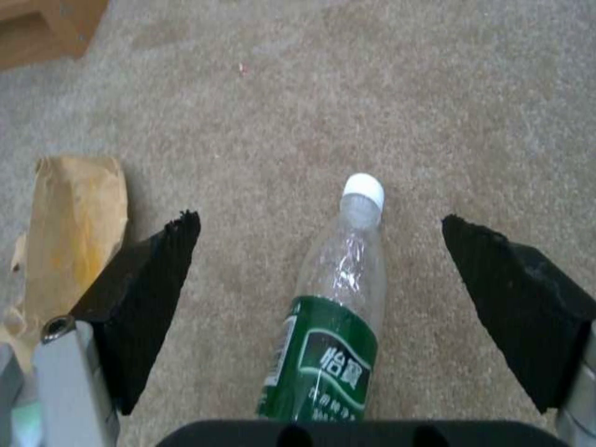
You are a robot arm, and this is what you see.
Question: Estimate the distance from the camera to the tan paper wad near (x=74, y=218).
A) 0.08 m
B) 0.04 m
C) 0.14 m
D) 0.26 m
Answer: D

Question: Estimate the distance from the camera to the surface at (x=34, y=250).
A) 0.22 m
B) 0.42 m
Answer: A

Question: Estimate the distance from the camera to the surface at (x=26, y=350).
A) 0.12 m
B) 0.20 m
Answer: B

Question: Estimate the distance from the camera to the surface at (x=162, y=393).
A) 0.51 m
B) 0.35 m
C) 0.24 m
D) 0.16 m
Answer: C

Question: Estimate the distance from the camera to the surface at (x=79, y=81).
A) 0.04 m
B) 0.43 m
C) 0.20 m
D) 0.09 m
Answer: B

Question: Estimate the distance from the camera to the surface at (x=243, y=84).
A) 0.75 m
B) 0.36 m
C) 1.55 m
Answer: B

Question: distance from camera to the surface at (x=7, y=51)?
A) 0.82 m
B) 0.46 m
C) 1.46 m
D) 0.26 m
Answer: B

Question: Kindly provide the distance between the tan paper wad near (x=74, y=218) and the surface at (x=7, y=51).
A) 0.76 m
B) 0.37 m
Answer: B

